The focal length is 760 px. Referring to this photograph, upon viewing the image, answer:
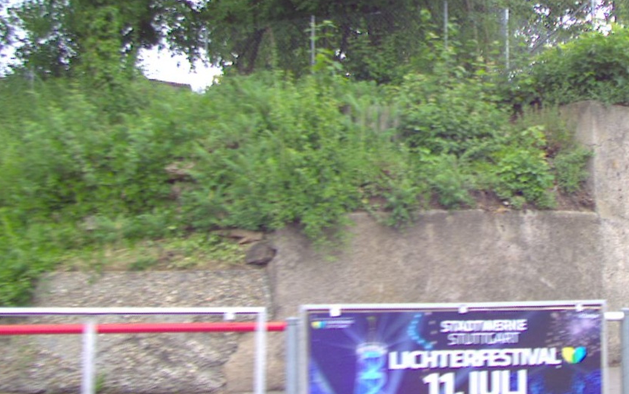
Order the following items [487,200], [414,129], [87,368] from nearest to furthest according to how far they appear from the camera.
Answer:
[87,368], [487,200], [414,129]

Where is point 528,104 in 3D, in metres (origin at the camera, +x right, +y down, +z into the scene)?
(3.09, -1.29, 10.69)

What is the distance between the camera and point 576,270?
346 inches

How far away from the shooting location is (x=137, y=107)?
11684 mm

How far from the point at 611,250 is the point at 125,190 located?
5.94m

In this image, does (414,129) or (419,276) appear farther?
(414,129)

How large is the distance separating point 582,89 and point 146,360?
660 centimetres

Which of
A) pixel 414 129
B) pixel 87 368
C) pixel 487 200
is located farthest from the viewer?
pixel 414 129

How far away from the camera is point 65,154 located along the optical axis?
9258 mm

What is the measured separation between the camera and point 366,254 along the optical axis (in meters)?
7.94

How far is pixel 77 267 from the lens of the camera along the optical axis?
8.07 m

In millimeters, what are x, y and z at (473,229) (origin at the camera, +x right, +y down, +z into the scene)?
(1788, 344, 8308)

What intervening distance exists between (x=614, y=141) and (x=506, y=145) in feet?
5.23

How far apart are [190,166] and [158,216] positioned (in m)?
0.66

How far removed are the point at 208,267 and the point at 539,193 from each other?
392 cm

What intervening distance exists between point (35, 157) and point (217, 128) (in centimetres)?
204

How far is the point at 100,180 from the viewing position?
914 cm

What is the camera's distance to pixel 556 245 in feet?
28.6

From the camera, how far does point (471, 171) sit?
855cm

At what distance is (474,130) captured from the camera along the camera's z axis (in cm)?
912

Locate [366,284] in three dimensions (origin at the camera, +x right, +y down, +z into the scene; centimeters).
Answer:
(56, 88, 790)

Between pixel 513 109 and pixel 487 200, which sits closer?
pixel 487 200
